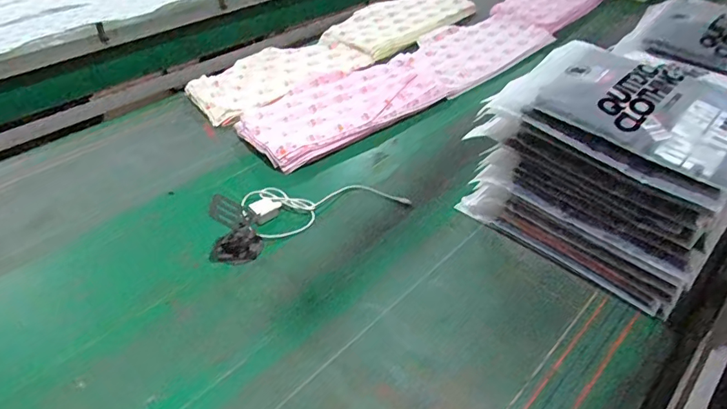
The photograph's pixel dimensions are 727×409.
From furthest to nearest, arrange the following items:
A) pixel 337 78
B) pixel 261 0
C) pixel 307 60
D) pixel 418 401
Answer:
pixel 261 0 → pixel 307 60 → pixel 337 78 → pixel 418 401

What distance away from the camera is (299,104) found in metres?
1.14

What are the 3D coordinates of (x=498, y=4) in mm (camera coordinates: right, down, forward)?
(434, -644, 1561)

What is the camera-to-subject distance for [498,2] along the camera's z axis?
5.123ft

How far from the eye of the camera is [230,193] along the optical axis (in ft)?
3.16

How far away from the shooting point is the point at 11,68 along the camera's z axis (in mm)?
1578

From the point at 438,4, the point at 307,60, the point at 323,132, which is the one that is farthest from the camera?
the point at 438,4

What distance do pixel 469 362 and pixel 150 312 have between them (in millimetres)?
484

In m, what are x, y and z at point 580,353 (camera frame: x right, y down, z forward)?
(0.299, 0.206, 0.668)

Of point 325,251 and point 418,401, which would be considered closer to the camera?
point 418,401

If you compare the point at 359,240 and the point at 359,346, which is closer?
the point at 359,346

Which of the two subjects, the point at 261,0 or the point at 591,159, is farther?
the point at 261,0

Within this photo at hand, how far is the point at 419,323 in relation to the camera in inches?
28.50

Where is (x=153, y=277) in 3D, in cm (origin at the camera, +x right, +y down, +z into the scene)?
(-34.3, 11.9, 79.3)

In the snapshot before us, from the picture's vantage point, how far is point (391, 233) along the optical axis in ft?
2.96

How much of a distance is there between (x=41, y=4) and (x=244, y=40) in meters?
0.95

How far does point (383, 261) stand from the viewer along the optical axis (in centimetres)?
86.2

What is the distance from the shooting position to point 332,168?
104.0cm

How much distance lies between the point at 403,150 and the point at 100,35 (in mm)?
1228

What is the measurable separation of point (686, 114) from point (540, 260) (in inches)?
11.78

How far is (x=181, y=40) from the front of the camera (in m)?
1.80

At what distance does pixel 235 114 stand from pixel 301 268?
480 millimetres

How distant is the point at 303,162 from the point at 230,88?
0.39 meters
